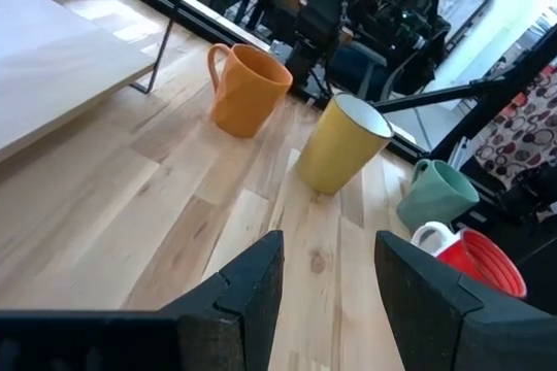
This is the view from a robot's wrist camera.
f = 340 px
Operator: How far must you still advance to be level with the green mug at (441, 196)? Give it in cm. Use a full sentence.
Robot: For the fingertips to be even with the green mug at (441, 196), the arm must advance 35.9 cm.
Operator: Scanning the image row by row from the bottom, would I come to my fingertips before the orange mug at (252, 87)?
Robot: Yes.
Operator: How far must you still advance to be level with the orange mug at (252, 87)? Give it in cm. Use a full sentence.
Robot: For the fingertips to be even with the orange mug at (252, 87), the arm must advance 33.4 cm.
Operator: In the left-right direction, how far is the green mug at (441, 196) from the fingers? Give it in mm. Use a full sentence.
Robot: Measured sideways from the fingers, the position of the green mug at (441, 196) is 191 mm to the right.
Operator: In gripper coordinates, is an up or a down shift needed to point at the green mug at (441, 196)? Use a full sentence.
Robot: In the end effector's frame, pointing straight at the green mug at (441, 196) requires the gripper to move down.
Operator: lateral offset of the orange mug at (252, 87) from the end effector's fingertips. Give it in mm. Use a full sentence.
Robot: Measured left/right from the fingertips, the orange mug at (252, 87) sits 75 mm to the left.
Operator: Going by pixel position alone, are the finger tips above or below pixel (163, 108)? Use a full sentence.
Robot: The finger tips appear below pixel (163, 108) in the photo.
